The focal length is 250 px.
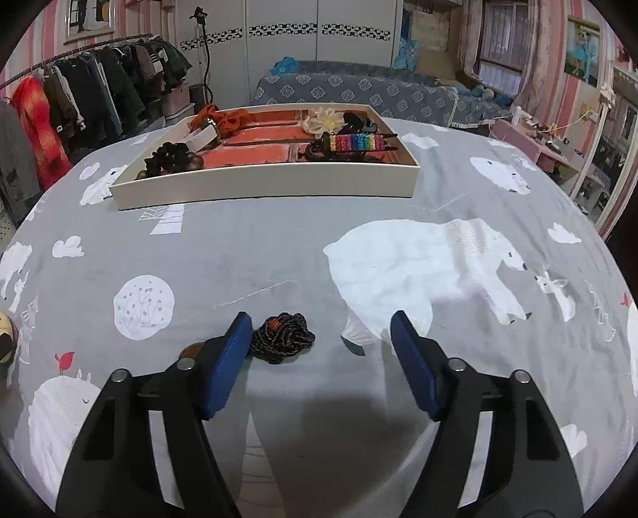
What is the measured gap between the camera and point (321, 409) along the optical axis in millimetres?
104

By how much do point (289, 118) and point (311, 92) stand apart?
111.5 cm

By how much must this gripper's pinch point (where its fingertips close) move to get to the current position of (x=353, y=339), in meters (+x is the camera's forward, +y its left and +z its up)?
(0.002, -0.018, -0.012)

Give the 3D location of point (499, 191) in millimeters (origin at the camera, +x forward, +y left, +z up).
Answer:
(243, -230, 79)

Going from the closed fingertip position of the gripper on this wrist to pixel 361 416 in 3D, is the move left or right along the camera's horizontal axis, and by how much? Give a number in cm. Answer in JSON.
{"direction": "right", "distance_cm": 2.0}

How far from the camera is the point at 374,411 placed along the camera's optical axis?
0.336 feet

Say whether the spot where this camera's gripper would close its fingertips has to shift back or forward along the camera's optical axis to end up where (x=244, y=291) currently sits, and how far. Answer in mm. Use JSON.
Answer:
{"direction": "forward", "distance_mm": 24}

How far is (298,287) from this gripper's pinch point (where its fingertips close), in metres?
0.033

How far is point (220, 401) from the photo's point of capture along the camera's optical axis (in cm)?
6.7

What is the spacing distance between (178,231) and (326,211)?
0.432 ft

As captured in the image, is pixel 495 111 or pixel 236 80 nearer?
pixel 495 111

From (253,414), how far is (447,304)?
0.133 meters

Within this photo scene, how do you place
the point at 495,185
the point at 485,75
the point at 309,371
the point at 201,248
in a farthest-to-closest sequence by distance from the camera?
the point at 485,75, the point at 495,185, the point at 201,248, the point at 309,371

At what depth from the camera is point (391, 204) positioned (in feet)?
0.715

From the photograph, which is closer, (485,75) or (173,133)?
(173,133)

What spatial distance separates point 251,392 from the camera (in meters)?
0.109

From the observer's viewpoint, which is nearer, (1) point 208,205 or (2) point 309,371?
(2) point 309,371

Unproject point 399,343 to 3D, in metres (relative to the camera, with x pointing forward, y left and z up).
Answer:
(0.100, -0.036, -0.040)

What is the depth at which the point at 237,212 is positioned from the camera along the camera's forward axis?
208 millimetres

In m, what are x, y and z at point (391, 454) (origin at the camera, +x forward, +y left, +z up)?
(0.084, -0.035, -0.096)

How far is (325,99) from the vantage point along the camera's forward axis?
1.265 m

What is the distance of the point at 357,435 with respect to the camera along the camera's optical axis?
93mm

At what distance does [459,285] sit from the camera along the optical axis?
6.02 inches

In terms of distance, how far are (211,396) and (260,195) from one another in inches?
7.42

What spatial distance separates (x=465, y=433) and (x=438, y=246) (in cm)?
15.9

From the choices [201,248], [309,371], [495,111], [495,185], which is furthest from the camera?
[495,111]

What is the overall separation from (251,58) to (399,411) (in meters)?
3.641
